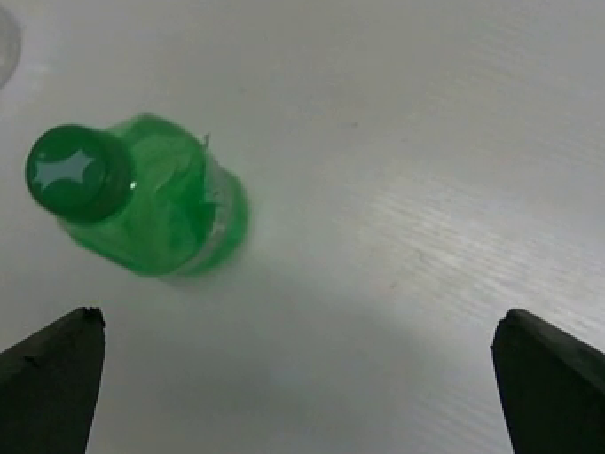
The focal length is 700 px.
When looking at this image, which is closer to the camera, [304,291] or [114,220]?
[114,220]

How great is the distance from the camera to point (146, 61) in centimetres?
38.2

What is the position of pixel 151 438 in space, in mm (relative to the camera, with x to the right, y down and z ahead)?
(-79, 111, 365)

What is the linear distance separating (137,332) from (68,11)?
0.183 m

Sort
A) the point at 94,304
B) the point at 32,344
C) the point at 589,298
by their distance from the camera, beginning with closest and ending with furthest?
the point at 32,344, the point at 589,298, the point at 94,304

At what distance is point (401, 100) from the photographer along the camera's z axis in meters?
0.364

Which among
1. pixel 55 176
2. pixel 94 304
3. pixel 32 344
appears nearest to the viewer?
pixel 32 344

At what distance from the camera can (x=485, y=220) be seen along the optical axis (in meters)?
0.355

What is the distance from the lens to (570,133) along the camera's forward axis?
13.90 inches

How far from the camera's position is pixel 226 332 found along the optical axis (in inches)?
14.37

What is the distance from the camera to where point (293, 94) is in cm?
37.1

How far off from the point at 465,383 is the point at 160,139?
0.644 ft

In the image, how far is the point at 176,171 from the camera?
257 millimetres

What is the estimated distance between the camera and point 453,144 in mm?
359

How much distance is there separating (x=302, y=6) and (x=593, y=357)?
301 mm

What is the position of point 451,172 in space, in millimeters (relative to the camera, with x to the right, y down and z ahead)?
(77, -28, 358)

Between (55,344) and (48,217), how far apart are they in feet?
0.909

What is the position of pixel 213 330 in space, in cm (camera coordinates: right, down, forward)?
(-4.6, 5.4, 36.6)

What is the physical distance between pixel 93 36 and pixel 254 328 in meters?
0.185

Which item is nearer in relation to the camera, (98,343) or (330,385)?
(98,343)

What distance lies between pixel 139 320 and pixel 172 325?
0.019 metres

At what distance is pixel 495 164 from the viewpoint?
14.02 inches
